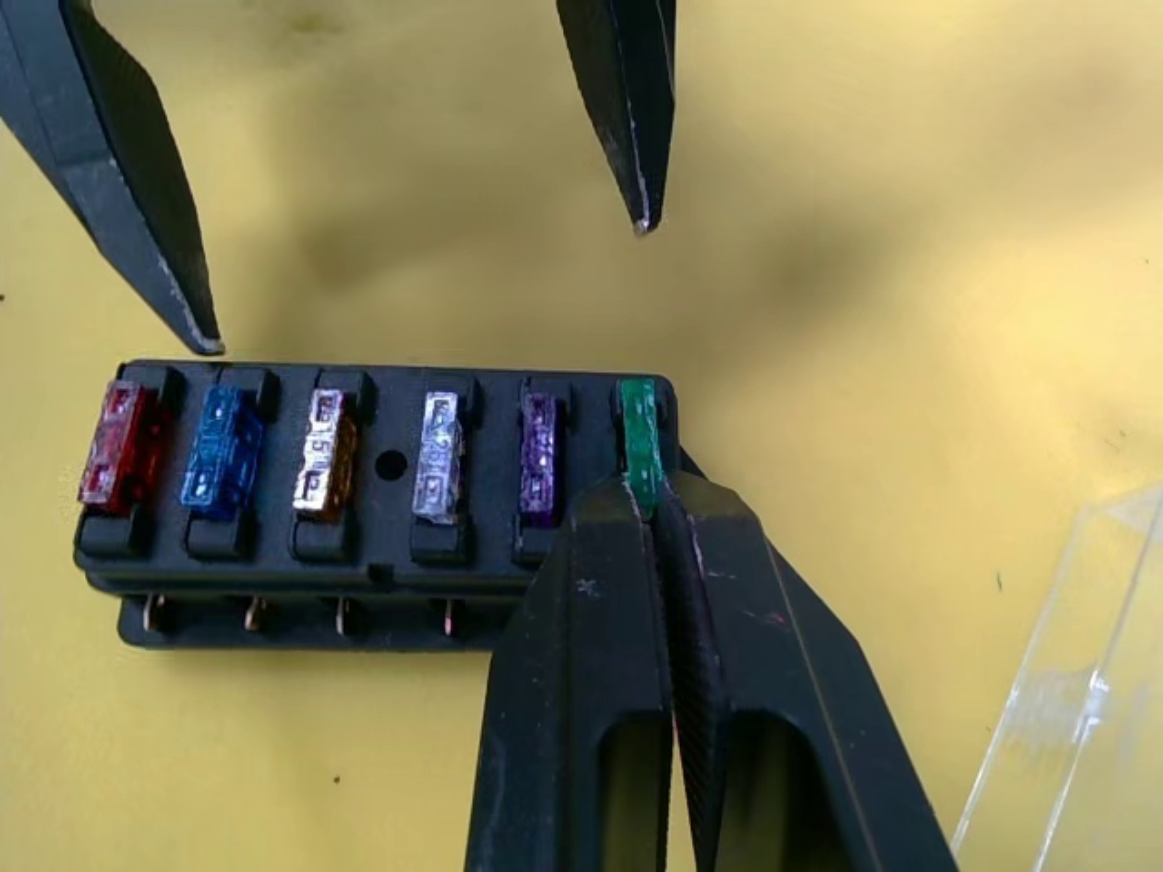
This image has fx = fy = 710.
Swinging the camera right or left would put the red fuse @ (122, 464) farther from the centre of view. Which is it? Answer: right
Sweeping a sheet leftward across the whole view, which ends up covered first: the purple fuse @ (538, 407) or the red fuse @ (122, 464)? Answer: the purple fuse
